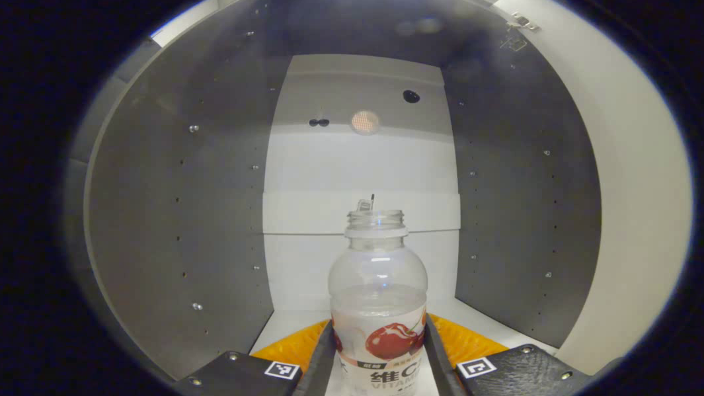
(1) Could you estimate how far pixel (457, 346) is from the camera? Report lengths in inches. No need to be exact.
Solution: 3
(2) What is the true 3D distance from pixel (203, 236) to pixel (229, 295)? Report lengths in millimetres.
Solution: 85
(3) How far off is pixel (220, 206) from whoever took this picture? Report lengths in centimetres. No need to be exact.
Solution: 19
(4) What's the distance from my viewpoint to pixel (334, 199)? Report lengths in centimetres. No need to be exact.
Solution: 35
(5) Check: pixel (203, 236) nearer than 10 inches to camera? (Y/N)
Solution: Y.
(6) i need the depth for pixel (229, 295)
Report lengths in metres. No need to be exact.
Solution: 0.18
